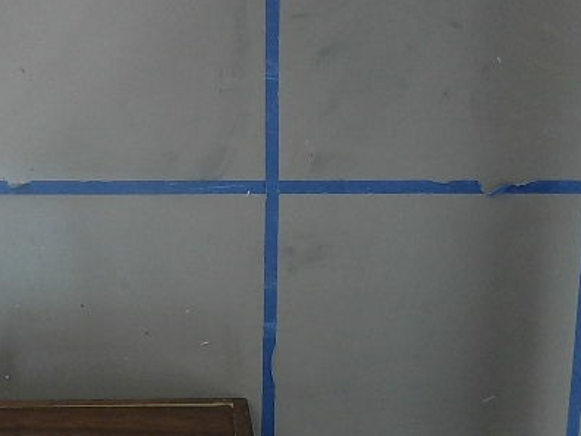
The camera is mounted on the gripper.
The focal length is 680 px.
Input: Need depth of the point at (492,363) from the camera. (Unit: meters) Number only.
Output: 0.53
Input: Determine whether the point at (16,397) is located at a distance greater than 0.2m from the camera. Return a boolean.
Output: True
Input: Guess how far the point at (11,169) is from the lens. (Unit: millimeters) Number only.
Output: 474
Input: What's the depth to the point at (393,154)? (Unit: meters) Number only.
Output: 0.50
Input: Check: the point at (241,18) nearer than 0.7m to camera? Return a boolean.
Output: True
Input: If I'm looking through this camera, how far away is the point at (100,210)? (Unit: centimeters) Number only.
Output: 48
